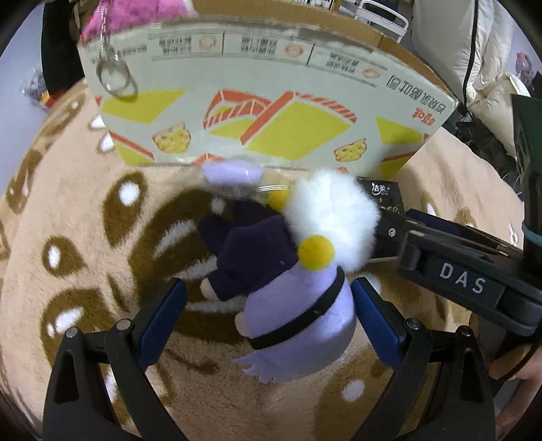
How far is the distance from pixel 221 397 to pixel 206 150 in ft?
0.555

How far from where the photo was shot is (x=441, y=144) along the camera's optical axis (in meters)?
0.254

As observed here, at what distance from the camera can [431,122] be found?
10.7 cm

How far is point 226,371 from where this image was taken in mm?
107

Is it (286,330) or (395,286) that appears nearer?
(286,330)

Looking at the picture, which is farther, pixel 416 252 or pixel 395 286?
pixel 395 286

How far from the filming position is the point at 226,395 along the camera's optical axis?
0.329 feet

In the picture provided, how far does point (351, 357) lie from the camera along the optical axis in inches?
4.79

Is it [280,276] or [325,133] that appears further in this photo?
[325,133]

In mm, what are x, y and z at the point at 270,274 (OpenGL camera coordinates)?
(0, -24, -93)

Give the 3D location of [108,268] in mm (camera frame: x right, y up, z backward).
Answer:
(-113, -33, -112)

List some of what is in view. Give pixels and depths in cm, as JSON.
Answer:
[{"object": "printed cardboard box", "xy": [265, 100], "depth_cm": 10.2}, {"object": "plush doll", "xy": [289, 285], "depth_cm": 8.7}]

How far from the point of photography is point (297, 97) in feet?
0.330

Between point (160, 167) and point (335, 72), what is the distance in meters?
0.138

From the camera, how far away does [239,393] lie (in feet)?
0.333

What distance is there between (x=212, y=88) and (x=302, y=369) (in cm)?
14.6

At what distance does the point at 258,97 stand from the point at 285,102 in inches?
0.60

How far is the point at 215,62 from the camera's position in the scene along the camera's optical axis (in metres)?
0.076
